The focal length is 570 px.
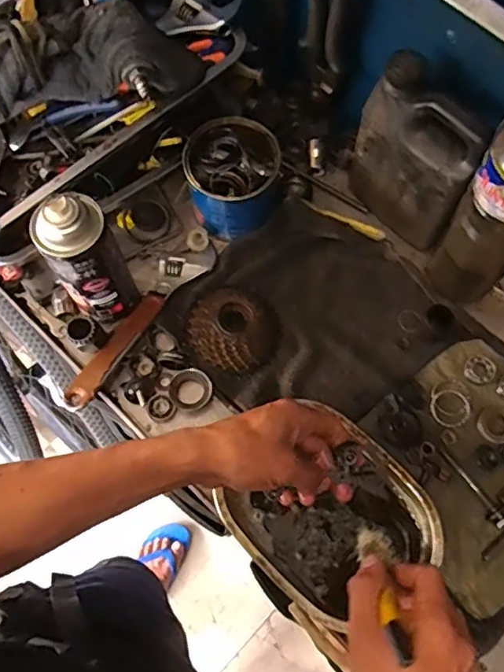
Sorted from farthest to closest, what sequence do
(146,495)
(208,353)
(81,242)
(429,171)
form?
1. (208,353)
2. (429,171)
3. (81,242)
4. (146,495)

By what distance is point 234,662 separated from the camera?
4.053 feet

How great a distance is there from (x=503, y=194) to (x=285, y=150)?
324 mm

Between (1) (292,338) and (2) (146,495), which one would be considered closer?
(2) (146,495)

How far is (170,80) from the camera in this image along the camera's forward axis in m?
0.58

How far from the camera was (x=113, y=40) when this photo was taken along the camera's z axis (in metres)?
0.55

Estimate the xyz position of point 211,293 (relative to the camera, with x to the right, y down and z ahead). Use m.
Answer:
(-0.046, -0.047, 0.634)

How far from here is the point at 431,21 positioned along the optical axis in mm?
506

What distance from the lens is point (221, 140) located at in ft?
2.00

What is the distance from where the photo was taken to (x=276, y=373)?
1.962 ft

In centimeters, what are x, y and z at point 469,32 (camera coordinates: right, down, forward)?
(18.7, -26.1, 49.0)

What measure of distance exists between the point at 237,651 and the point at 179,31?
3.963 ft

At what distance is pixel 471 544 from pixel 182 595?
0.94 m

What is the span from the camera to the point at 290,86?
0.70 meters

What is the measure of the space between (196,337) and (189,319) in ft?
0.07

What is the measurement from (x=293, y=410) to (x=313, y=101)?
398 millimetres

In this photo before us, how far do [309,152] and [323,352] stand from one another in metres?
0.25

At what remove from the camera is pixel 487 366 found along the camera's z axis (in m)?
0.59

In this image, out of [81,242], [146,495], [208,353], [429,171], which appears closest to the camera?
[146,495]

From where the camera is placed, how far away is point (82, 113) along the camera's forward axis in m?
0.61

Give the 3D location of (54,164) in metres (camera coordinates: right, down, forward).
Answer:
(-0.214, -0.186, 0.618)

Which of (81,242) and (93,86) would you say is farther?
(93,86)

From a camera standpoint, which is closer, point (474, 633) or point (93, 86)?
point (474, 633)
